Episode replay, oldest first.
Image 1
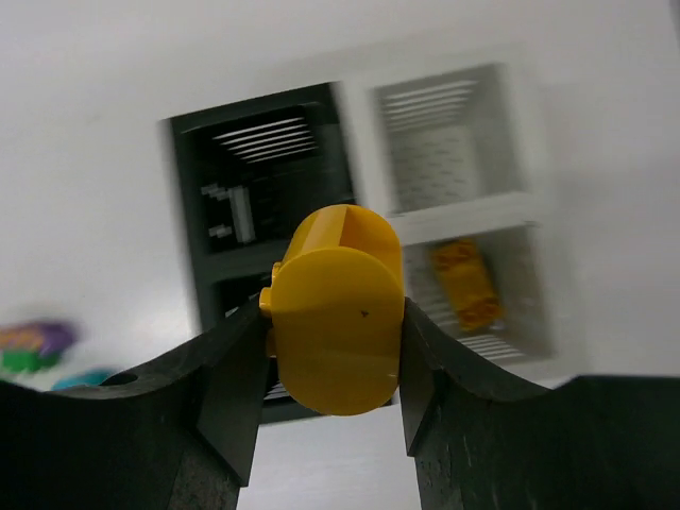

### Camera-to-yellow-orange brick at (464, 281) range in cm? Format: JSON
{"estimate_cm": 31.8}

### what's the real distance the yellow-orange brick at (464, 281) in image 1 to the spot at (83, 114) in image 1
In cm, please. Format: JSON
{"estimate_cm": 38.3}

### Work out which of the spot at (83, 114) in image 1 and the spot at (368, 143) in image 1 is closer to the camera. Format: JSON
{"estimate": "spot at (368, 143) in image 1"}

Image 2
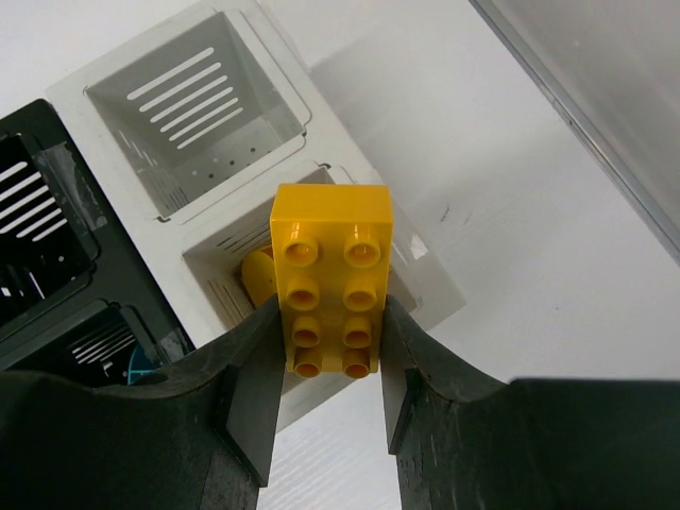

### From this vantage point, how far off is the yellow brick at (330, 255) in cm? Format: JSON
{"estimate_cm": 11.4}

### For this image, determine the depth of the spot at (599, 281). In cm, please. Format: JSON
{"estimate_cm": 30.7}

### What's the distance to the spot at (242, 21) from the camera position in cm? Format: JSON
{"estimate_cm": 19.5}

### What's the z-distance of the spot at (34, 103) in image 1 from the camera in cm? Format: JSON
{"estimate_cm": 39.9}

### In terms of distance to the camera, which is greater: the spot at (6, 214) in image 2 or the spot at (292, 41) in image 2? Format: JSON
{"estimate": "spot at (292, 41) in image 2"}

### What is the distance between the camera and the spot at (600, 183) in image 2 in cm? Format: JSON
{"estimate_cm": 31.8}

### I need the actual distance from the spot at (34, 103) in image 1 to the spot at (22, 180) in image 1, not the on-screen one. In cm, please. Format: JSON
{"estimate_cm": 7.5}

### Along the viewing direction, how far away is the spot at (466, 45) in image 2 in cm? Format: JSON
{"estimate_cm": 33.4}

